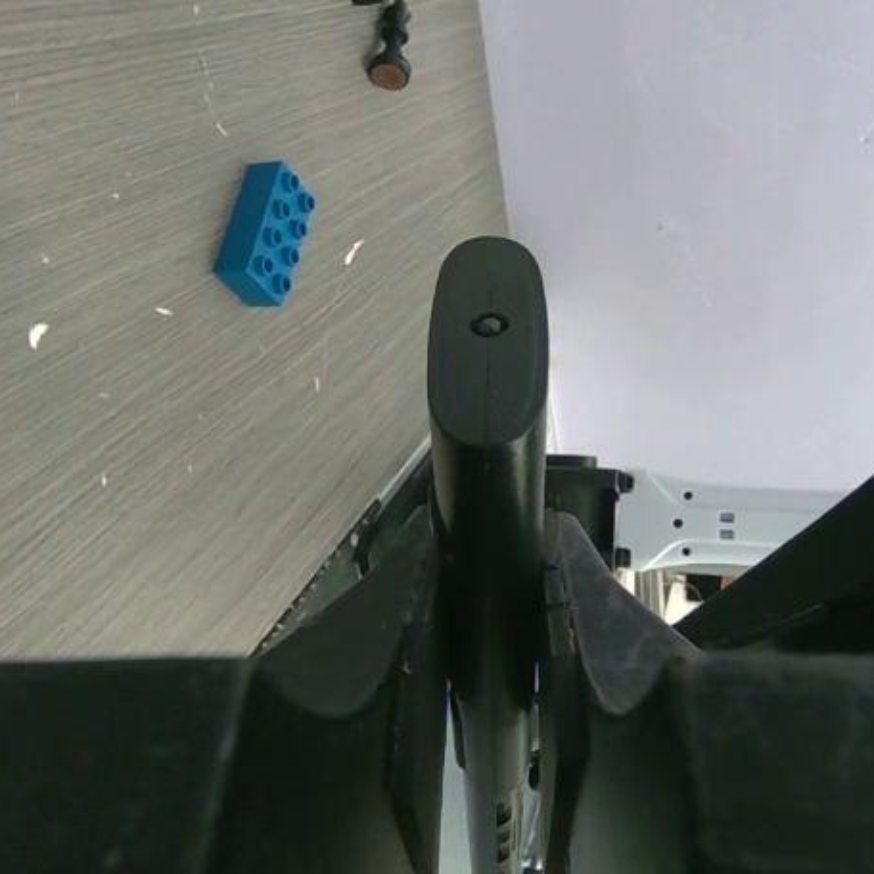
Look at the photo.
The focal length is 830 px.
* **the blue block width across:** 3.5 cm.
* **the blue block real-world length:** 6.8 cm.
